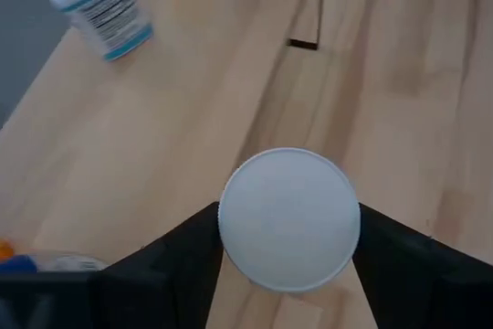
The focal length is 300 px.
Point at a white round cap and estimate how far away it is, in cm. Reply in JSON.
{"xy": [290, 210], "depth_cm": 9.1}
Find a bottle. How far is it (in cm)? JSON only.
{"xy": [111, 22], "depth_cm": 21.7}
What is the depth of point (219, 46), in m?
0.24
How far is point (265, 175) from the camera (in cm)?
9.4
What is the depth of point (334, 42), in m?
0.41
